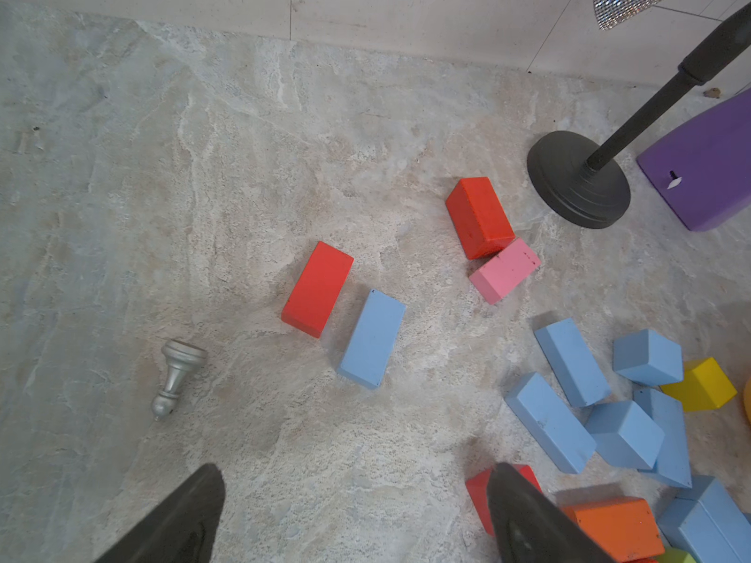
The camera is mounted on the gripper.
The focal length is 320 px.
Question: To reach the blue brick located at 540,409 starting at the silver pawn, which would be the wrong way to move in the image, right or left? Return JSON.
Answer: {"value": "left"}

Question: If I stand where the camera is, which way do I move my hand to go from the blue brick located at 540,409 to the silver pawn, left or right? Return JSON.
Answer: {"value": "left"}

